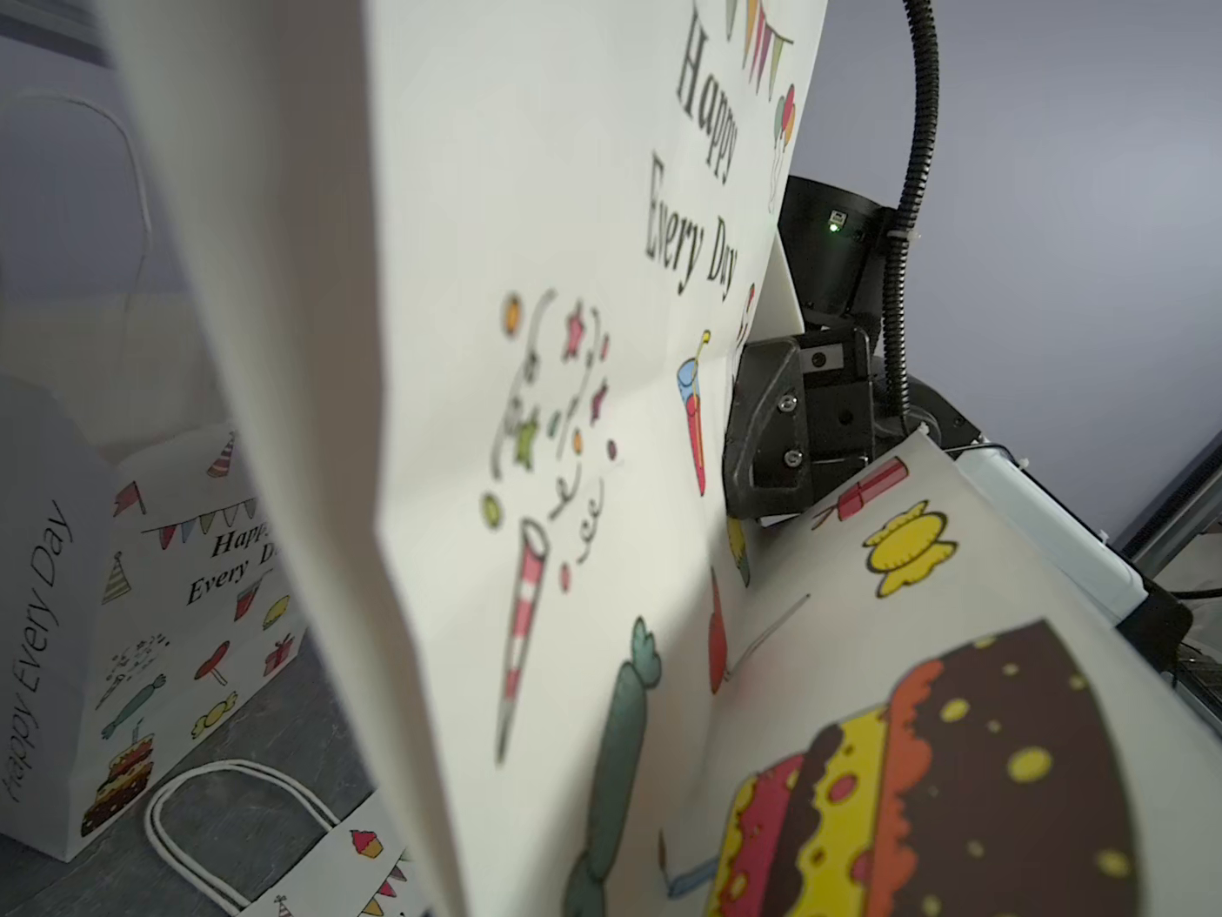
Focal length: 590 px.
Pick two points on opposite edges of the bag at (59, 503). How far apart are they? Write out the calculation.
True size ≈ 30.7 cm
Opposite edges: (44, 304), (85, 845)
Size in pixels = √((85 - 44)² + (845 - 304)²) = 543 px
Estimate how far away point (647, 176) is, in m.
0.08
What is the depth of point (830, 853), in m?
0.07
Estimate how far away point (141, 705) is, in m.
0.36
